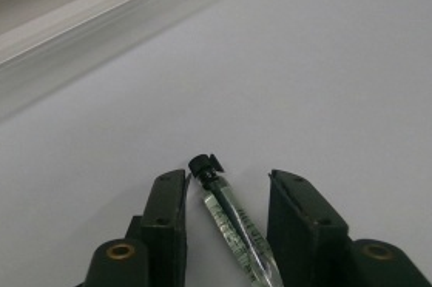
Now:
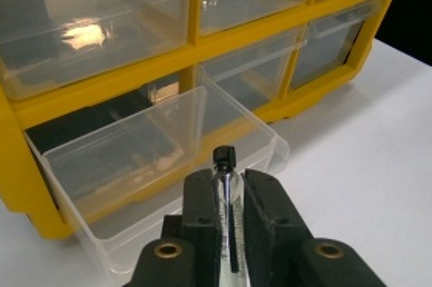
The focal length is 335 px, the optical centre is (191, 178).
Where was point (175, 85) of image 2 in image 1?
out of view
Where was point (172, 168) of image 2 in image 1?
out of view
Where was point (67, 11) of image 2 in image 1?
out of view
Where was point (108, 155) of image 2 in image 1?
out of view
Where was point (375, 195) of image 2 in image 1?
out of view
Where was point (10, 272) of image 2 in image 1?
out of view
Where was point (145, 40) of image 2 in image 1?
out of view
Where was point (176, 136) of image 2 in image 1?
out of view
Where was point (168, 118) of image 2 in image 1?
out of view
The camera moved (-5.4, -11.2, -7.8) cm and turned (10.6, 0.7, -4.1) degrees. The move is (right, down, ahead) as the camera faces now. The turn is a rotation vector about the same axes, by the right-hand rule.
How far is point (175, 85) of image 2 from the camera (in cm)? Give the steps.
Match in image 1: out of view, so can't triangulate
Depth by eye ≈ 23.9 cm
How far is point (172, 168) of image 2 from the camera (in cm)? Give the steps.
Match in image 1: out of view, so can't triangulate
Depth by eye ≈ 27.0 cm
